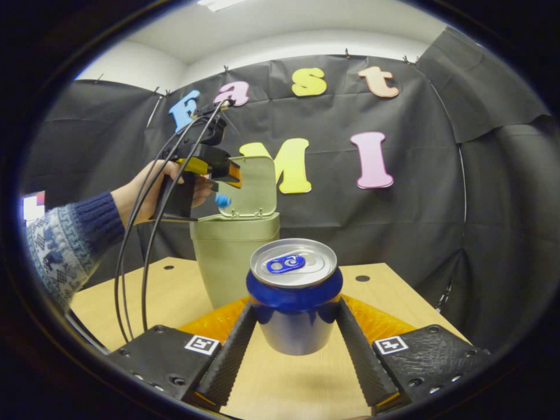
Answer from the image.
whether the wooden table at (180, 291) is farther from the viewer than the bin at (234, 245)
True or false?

True.

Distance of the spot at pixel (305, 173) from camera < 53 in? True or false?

True.

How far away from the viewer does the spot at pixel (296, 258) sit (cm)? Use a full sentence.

The distance from the camera to the spot at pixel (296, 258) is 11 cm.

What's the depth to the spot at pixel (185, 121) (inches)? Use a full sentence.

From the viewpoint of this photo, the spot at pixel (185, 121) is 37 in away.

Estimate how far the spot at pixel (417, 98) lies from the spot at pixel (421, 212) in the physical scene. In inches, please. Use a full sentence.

The distance of the spot at pixel (421, 212) from the spot at pixel (417, 98) is about 27 in.

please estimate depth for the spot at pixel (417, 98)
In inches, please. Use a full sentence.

Along the camera's viewing axis, the spot at pixel (417, 98) is 23 in out.

